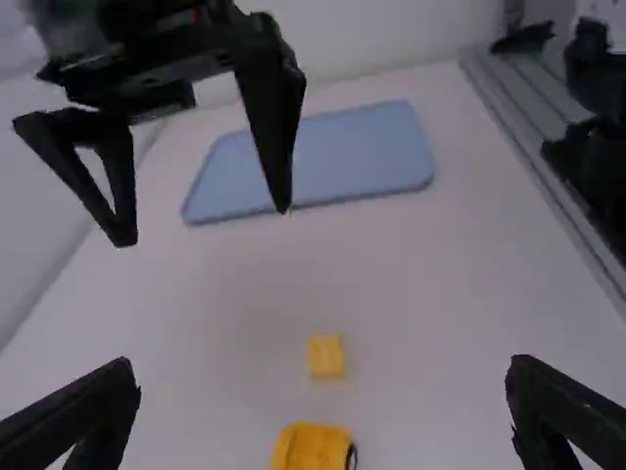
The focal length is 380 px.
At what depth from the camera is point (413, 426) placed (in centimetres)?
30.1

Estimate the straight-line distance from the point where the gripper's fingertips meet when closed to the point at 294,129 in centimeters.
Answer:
15.3

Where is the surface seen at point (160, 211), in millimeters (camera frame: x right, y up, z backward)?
(-262, 45, -622)

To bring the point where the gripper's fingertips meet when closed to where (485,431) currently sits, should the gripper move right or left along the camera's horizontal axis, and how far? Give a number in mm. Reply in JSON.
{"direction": "right", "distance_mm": 124}

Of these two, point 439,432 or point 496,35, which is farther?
point 496,35

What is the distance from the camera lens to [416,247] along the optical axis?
1.448ft

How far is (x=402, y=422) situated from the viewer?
0.305 metres

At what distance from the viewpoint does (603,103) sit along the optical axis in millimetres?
302

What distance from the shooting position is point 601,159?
0.349 metres

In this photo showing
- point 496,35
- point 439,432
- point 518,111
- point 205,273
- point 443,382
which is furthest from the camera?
point 496,35

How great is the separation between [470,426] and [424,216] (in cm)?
25.2

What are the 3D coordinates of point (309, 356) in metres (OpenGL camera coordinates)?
(-0.011, -0.106, -0.345)

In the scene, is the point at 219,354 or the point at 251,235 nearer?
the point at 219,354

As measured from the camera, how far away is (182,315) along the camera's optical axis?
441 mm

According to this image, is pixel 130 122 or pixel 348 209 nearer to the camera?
pixel 130 122

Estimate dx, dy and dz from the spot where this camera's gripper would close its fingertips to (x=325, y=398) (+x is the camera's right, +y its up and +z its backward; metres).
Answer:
(0.003, -0.105, -0.238)

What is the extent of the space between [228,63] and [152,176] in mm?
609

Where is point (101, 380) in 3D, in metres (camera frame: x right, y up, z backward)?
(-0.046, -0.030, -0.080)

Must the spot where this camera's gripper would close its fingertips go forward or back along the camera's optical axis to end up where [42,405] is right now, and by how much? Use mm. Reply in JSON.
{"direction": "back", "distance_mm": 27}

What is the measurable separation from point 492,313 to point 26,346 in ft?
1.749

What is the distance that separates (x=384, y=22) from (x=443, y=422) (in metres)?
0.756

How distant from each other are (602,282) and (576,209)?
8.6cm

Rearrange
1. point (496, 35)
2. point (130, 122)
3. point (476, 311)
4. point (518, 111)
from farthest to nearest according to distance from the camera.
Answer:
point (496, 35), point (518, 111), point (476, 311), point (130, 122)

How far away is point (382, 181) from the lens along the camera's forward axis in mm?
542

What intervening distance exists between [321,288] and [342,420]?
0.485 feet

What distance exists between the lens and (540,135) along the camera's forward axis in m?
0.490

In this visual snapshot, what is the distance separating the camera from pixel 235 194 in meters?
0.607
